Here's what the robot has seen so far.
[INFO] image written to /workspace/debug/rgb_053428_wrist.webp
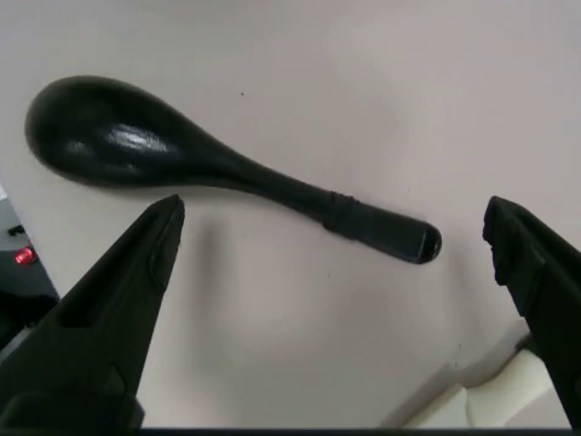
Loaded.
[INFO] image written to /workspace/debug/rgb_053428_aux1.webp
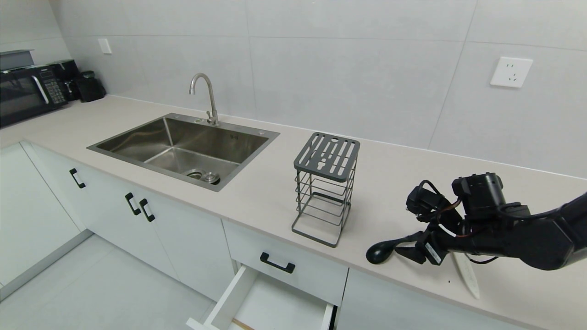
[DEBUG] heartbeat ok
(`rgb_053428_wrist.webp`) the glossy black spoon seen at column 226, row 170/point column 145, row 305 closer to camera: point column 145, row 305
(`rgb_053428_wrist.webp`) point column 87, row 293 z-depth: 8.3 centimetres
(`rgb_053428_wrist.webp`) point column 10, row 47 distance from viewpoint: 13.2 centimetres
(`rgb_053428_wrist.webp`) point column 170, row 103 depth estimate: 14.1 centimetres
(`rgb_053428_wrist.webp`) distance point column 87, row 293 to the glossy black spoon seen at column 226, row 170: 6.2 centimetres
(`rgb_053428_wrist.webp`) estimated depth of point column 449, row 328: 15.8 centimetres
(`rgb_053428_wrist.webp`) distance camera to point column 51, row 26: 13.4 centimetres
